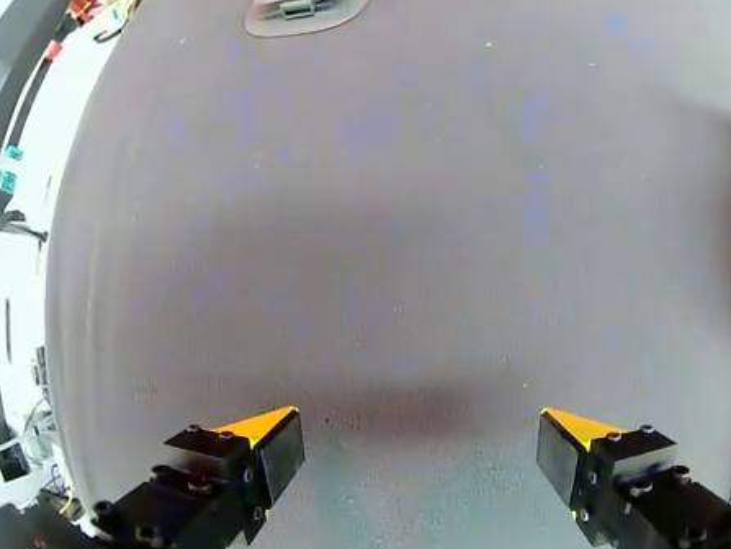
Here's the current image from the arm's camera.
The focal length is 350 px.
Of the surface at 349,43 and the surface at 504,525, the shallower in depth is the surface at 504,525.
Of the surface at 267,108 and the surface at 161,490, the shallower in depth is the surface at 161,490.
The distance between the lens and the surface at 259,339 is 147 mm.
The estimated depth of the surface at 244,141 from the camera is 161 mm.
